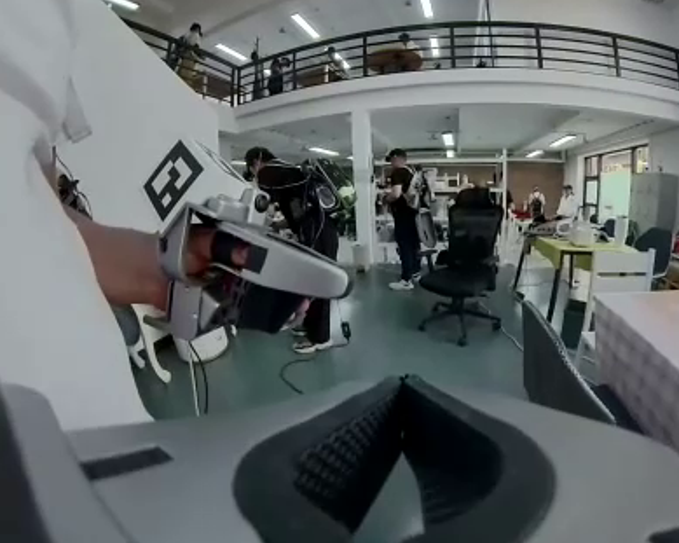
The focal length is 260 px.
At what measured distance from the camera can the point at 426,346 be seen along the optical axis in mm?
1874

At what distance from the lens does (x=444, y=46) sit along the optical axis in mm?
3064

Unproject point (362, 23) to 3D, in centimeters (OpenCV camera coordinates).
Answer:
(19.6, -629.2, 519.7)

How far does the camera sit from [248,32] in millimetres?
5184

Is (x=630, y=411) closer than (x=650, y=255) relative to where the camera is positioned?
Yes

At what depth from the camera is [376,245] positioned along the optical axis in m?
4.077

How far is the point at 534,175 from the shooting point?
4.518m

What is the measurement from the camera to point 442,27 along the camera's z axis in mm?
2755

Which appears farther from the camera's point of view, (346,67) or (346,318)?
(346,67)

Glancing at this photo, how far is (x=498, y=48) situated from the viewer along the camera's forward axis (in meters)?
2.625

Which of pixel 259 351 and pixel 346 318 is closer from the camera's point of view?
pixel 259 351

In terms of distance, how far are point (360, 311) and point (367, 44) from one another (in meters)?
4.012

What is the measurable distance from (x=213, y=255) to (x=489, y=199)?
84.32 inches

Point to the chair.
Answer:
(559,376)

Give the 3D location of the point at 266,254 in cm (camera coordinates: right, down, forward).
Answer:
(-4.9, -1.1, 18.1)

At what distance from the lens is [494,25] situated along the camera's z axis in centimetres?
242.5

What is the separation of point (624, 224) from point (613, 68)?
3.264 meters

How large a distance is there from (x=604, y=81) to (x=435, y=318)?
3.929 m
